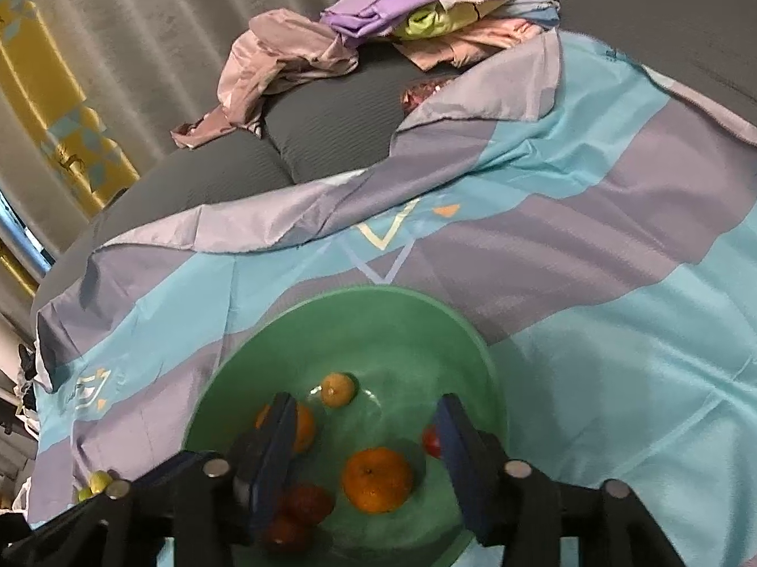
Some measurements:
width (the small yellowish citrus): 3 centimetres.
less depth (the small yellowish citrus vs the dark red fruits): The dark red fruits.
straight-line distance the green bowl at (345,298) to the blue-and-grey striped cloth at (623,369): 21 centimetres.
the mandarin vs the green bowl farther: The green bowl.
